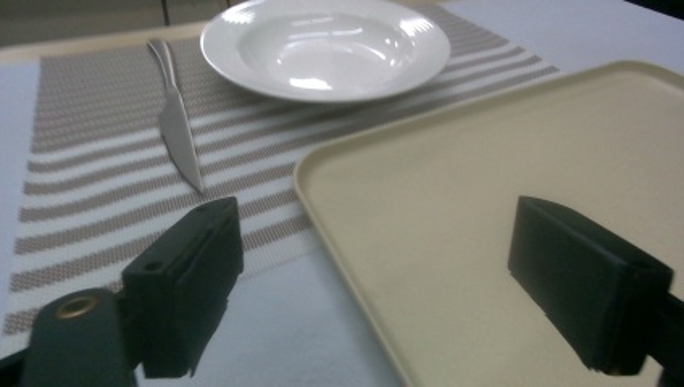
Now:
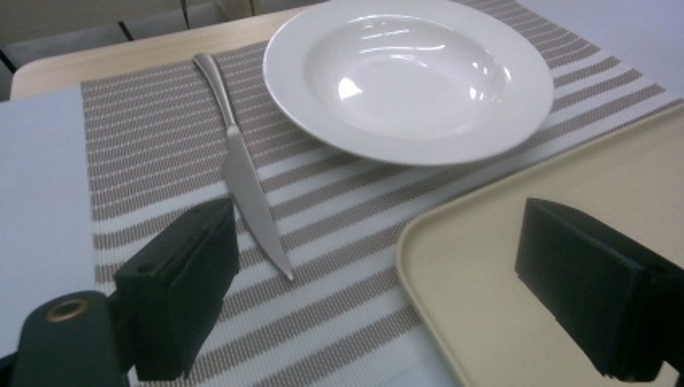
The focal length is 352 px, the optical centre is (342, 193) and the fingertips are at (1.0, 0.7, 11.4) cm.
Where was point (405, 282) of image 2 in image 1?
[302, 197]
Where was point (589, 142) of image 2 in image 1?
[481, 99]
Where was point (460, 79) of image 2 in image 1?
[374, 52]
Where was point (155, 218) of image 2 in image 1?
[90, 153]
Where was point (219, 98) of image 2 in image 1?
[165, 69]
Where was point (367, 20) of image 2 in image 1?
[297, 13]
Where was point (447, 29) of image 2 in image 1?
[364, 16]
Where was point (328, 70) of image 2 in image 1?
[261, 48]
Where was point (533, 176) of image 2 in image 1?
[430, 123]
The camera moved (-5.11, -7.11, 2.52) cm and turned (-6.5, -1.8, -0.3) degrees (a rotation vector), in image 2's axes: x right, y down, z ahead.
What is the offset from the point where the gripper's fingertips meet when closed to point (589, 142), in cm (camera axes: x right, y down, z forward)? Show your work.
In image 1: (481, 99)
Lens distortion: small
Without the rotation = (481, 99) rotated by (6.5, 1.8, 0.3) degrees = (500, 54)
Parallax in x = 500 − 589 = -89 px
Pixels from centre = 500 − 342 = 158 px
Depth = (focal length × move right − pixels from centre × move ahead) / parallax = (352 × (-5.11) − 158 × 2.52) / (-89) = (-1798.72 − 398.16) / (-89) = -2196.88 / (-89) = 24.7 cm
Right of the camera ≈ 17.6 cm
Down from the camera ≈ -3.6 cm
From the fingertips = (right, down, depth) − fingertips = (17.6, -3.6, 24.7) − (1.0, 0.7, 11.4) = (16.6, -4.3, 13.3) cm
Between the fingers? no
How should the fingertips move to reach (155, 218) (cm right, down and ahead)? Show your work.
In image 1: (90, 153)
Lens distortion: small
Without the rotation = (90, 153) rotated by (6.5, 1.8, 0.3) degrees = (102, 112)
Parallax in y = 112 − 218 = -106 px
Pixels from centre = 112 − 193 = -81 px
Depth = (focal length × move down − pixels from centre × move ahead) / parallax = (352 × (-7.11) − (-81) × 2.52) / (-106) = (-2502.72 − (-204.12)) / (-106) = -2298.6 / (-106) = 21.7 cm
Right of the camera = (x − centre x) × depth / focal length = (155 − 342) × 21.7 / 352 = -11.5 cm
Down from the camera = (y − centre y) × depth / focal length = (218 − 193) × 21.7 / 352 = 1.5 cm
From the fingertips = (right, down, depth) − fingertips = (-11.5, 1.5, 21.7) − (1.0, 0.7, 11.4) = (-12.5, 0.8, 10.3) cm
Between the fingers? no
